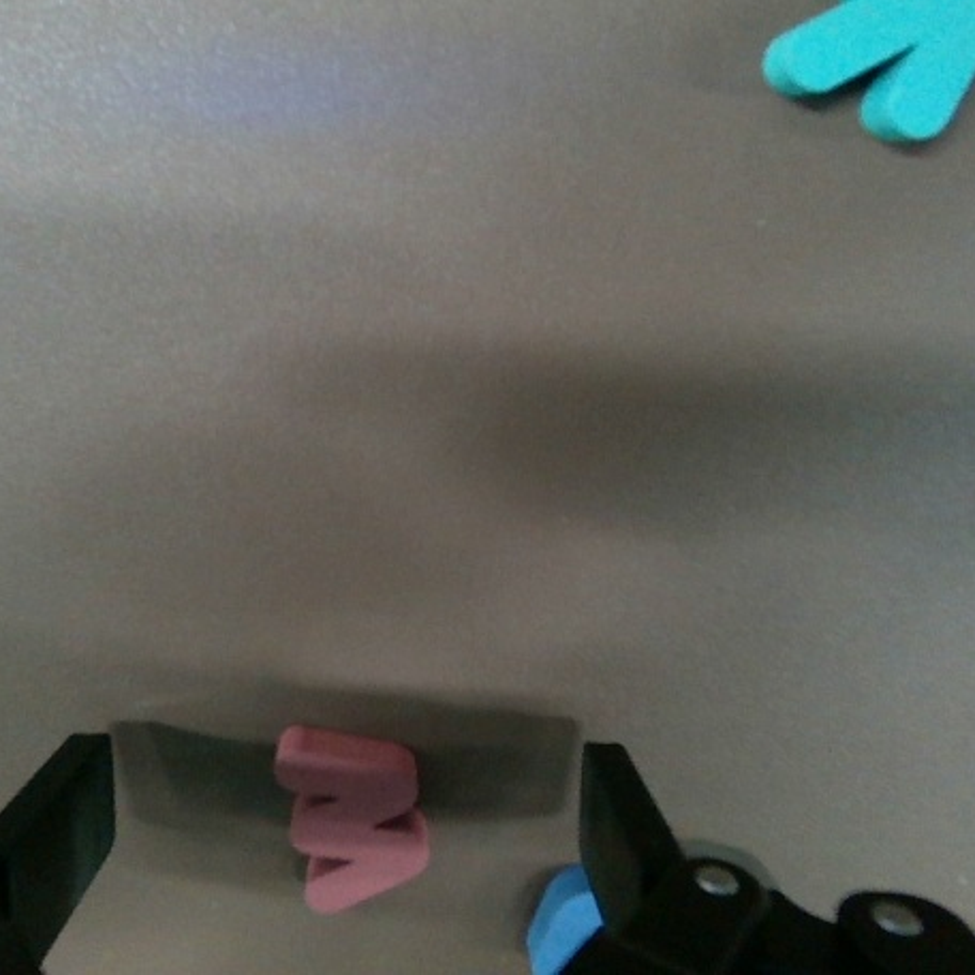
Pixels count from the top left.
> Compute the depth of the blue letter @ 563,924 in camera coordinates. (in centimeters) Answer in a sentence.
The camera sees the blue letter @ 563,924 at a depth of 15.3 centimetres.
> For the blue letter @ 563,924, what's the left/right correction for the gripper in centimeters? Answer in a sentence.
The sideways correction needed to align the end effector with the blue letter @ 563,924 is 4.1 centimetres right.
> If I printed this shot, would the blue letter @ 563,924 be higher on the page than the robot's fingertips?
No.
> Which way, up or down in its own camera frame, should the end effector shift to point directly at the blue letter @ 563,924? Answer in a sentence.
Aiming the end effector at the blue letter @ 563,924 requires, in the camera image, a move down.
